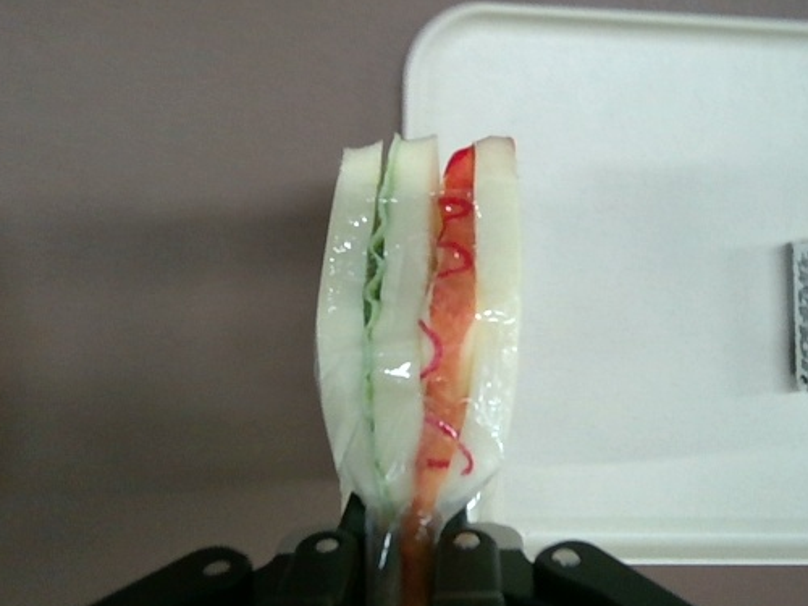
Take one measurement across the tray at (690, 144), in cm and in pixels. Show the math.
Actual span: about 27.5 cm
Opposite edges: (706, 18), (706, 561)
Span in pixels = 561 - 18 = 543 px
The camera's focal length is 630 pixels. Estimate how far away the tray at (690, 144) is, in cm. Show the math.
Distance = focal length * actual span / span in pixels = 630 * 27.5 / 543 = 31.9 cm
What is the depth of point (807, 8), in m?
0.288
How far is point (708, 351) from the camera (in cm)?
31.2
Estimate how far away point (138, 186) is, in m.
0.286
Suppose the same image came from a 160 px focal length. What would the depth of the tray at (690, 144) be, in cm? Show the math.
Distance = focal length * actual span / span in pixels = 160 * 27.5 / 543 = 8.1 cm
